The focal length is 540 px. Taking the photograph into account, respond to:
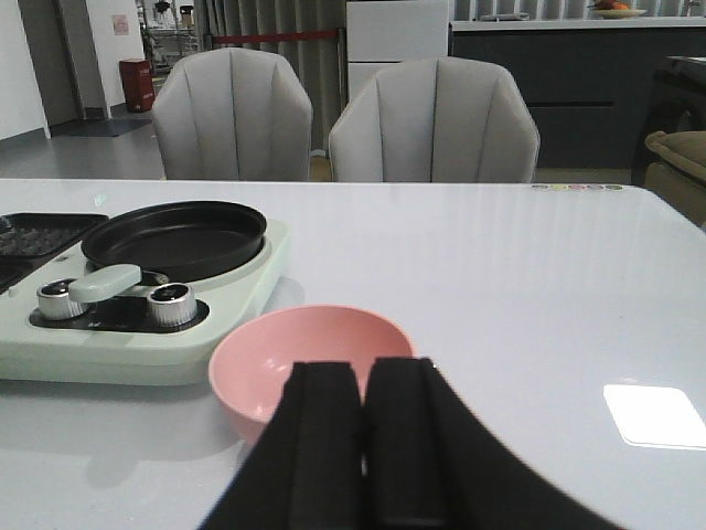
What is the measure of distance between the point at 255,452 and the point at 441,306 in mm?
456

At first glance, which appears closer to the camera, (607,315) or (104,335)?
(104,335)

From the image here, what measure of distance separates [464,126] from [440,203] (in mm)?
552

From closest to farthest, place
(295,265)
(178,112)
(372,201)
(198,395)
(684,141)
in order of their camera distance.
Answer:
(198,395)
(295,265)
(372,201)
(684,141)
(178,112)

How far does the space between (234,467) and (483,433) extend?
296 millimetres

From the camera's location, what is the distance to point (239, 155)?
1806mm

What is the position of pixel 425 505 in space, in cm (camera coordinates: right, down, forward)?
(1.0, 3.5, 7.6)

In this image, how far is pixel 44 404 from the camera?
40.5cm

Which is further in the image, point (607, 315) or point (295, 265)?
point (295, 265)

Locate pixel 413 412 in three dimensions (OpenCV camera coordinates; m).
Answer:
(0.011, 0.028, 0.095)

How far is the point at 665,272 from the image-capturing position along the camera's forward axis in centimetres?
58.0

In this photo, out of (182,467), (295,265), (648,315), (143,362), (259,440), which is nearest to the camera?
(259,440)

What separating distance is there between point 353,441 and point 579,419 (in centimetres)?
34.1

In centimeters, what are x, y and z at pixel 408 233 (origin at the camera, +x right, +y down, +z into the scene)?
(7.5, -2.4, 69.6)

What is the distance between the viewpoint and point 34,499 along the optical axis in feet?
1.069

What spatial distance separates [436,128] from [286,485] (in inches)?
51.57

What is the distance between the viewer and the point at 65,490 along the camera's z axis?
13.04 inches

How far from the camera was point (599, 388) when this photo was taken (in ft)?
1.336

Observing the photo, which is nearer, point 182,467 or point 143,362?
point 182,467

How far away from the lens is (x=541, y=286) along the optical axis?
0.556m

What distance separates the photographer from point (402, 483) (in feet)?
0.261

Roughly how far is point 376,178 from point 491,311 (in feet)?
2.798

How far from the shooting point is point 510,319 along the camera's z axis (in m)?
0.498
